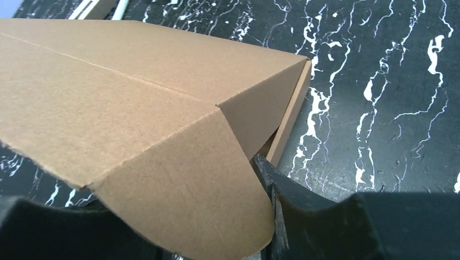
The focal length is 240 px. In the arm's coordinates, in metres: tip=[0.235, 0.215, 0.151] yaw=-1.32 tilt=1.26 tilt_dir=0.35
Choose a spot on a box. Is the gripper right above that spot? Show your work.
Box: pixel (142, 110)
Spot straight below the gripper: (218, 160)
Error right in the picture ~ -0.012 m
Error up in the picture ~ 0.007 m
Picture right, in the arm's axes = (cos(yaw), sin(yaw)) = (cos(-1.32), sin(-1.32)) = (0.248, -0.969)
Picture up, in the arm's axes = (-sin(yaw), cos(yaw)) = (0.969, 0.248)
Move = error right * picture right + error up * picture up = -0.012 * (0.248, -0.969) + 0.007 * (0.969, 0.248) = (0.004, 0.013) m
Goal = tip + move = (0.235, 0.215) + (0.004, 0.013) = (0.239, 0.228) m
Length of the move = sqrt(0.004**2 + 0.013**2) = 0.014 m
Lined up (within 0.02 m)? 0.014 < 0.02, so yes
